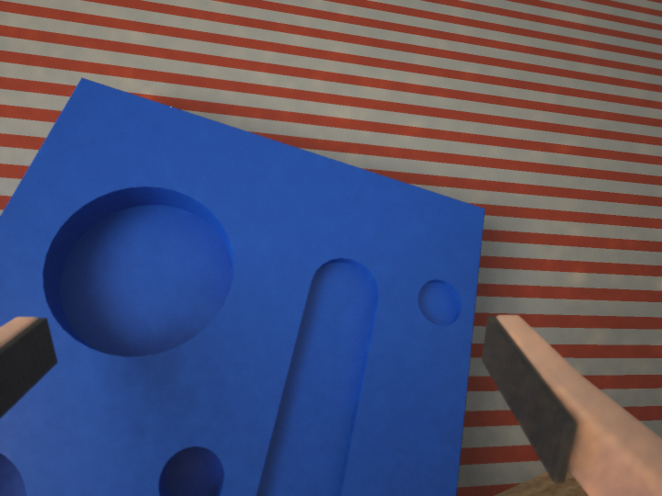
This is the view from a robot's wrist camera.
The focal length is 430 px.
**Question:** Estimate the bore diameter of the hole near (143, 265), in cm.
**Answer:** approx. 5.4 cm

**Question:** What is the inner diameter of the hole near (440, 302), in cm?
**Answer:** approx. 1.6 cm

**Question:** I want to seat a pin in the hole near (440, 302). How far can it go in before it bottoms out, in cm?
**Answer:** approx. 0.3 cm

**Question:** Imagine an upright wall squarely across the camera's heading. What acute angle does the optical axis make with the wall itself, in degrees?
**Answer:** approx. 23 deg

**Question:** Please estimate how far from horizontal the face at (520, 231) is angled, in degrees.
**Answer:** approx. 0 deg

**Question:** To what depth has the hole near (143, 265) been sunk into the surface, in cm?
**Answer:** approx. 1.4 cm

